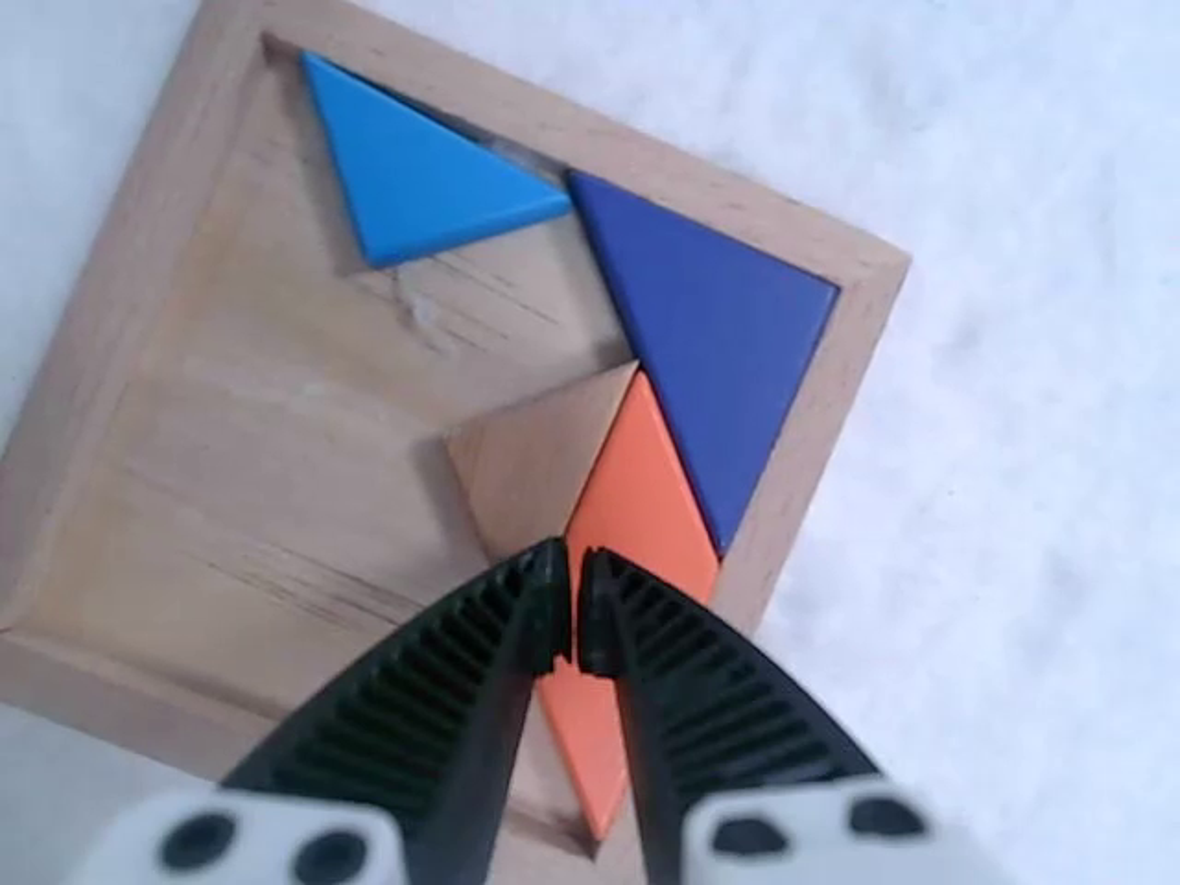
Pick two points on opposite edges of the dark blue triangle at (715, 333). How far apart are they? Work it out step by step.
Real size ~ 3.4 cm
Edges: (642, 364), (832, 284)
Apparent size = sqrt((832 - 642)**2 + (364 - 284)**2) = 206 px
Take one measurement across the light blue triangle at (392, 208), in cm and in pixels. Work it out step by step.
Real size ~ 2.5 cm
Edges: (365, 259), (440, 124)
Apparent size = sqrt((440 - 365)**2 + (259 - 124)**2) = 154 px
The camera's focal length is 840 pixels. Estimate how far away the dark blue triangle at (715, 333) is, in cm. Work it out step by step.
Distance = focal length * real size / apparent size = 840 * 3.4 / 206 = 13.9 cm
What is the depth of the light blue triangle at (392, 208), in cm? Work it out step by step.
Distance = focal length * real size / apparent size = 840 * 2.5 / 154 = 13.6 cm
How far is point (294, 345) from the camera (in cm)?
13.9
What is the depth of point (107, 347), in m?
0.136
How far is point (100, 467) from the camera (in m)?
0.137
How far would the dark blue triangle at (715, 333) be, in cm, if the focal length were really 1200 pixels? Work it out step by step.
Distance = focal length * real size / apparent size = 1200 * 3.4 / 206 = 19.8 cm
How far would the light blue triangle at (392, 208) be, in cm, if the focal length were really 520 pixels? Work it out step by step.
Distance = focal length * real size / apparent size = 520 * 2.5 / 154 = 8.4 cm
